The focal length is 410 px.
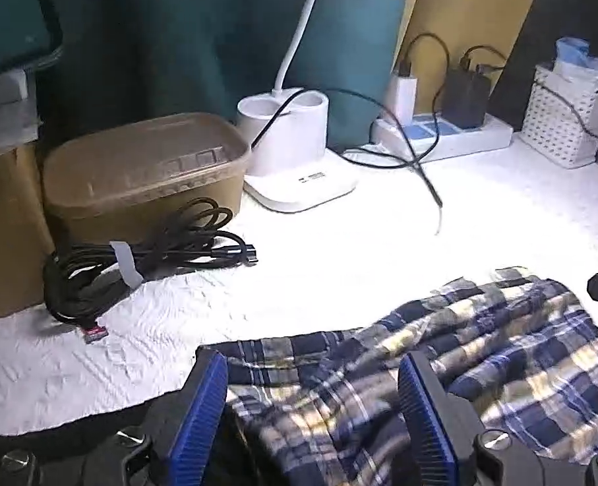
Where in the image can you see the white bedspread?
(382, 244)

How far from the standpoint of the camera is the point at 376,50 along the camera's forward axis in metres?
0.32

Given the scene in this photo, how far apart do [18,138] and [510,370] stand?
0.28 metres

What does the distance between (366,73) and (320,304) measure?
21.8cm

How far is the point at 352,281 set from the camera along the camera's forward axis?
0.930 feet

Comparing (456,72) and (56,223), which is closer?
(56,223)

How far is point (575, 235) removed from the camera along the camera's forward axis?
0.34m

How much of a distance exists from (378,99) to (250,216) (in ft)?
0.58

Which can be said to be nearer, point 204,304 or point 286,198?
point 204,304

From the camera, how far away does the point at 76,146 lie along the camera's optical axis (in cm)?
28.8

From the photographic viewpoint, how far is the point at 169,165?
10.79 inches

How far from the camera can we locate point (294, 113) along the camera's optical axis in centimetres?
32.8

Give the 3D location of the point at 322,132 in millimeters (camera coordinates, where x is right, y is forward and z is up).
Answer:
(20, 353, 99)

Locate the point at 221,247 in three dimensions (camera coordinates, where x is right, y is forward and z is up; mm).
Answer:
(-53, 274, -3)

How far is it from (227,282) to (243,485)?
0.14 metres

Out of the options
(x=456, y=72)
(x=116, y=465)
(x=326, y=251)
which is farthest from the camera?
(x=456, y=72)

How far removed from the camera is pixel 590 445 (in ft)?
0.50

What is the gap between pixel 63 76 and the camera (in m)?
0.28

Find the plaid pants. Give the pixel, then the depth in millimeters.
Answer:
[513, 403], 174 millimeters
